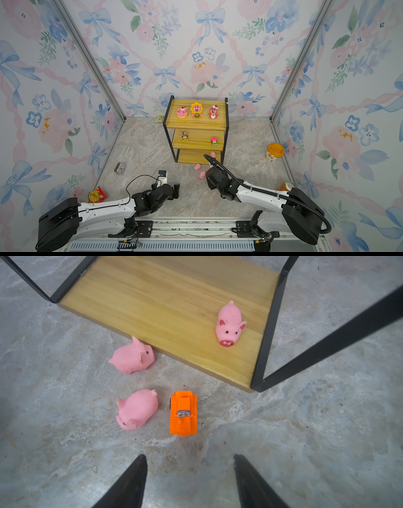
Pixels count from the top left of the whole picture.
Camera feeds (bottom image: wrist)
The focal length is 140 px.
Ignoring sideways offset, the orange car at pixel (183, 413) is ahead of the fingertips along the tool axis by 2.0in.
